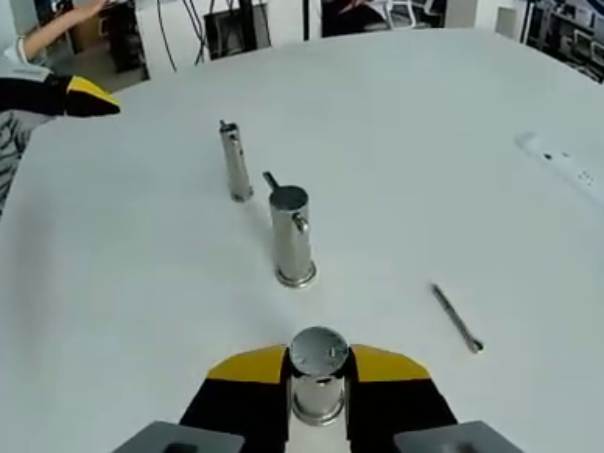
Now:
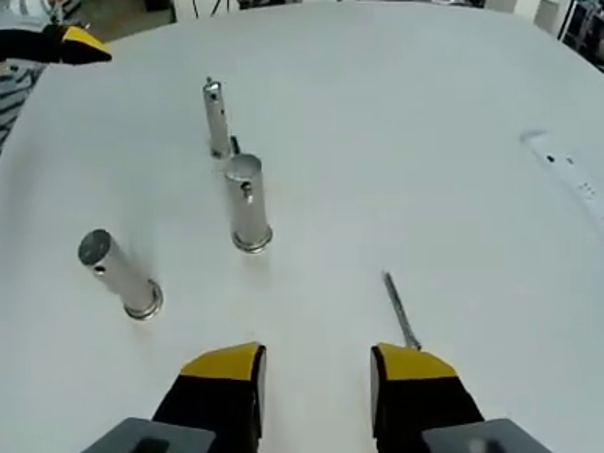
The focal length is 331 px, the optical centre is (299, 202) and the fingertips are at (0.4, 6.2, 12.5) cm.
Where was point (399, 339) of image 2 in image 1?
[457, 343]
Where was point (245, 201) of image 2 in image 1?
[296, 233]
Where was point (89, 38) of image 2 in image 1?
[94, 88]
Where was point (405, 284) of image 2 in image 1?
[453, 289]
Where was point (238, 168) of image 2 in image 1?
[284, 201]
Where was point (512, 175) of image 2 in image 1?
[518, 176]
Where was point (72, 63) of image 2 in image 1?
[78, 115]
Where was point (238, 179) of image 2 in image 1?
[287, 212]
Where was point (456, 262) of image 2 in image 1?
[492, 262]
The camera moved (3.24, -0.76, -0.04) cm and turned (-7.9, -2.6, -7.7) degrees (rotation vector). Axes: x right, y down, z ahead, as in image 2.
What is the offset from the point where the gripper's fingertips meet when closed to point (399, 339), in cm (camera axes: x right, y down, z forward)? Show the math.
Same point in image 1: (457, 343)
Lens distortion: too large to triangulate
Estimated depth ≈ 17.0 cm
Right of the camera ≈ 5.6 cm
Down from the camera ≈ 7.8 cm
Offset = (right, down, depth) − fingertips = (5.6, 7.8, 17.0) − (0.4, 6.2, 12.5) = (5.2, 1.6, 4.5) cm
Between the fingers? no
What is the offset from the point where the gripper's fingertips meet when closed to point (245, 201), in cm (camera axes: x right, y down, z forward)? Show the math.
Same point in image 1: (296, 233)
Lens distortion: small
Corrected for the turn = (296, 233) rotated by (7.9, 2.6, 7.7) degrees = (310, 188)
Shift in x = 310 − 245 = 65 px
Pixels from centre = 310 − 299 = 11 px
Depth = (focal length × move right − pixels from centre × move ahead) / shift = (331 × 3.24 − 11 × (-0.04)) / 65 = (1072.44 − (-0.44)) / 65 = 1072.88 / 65 = 16.5 cm
Right of the camera = (x − centre x) × depth / focal length = (245 − 299) × 16.5 / 331 = -2.7 cm
Down from the camera = (y − centre y) × depth / focal length = (201 − 202) × 16.5 / 331 = 0.0 cm
Offset = (right, down, depth) − fingertips = (-2.7, 0.0, 16.5) − (0.4, 6.2, 12.5) = (-3.1, -6.2, 4.0) cm
Between the fingers? no
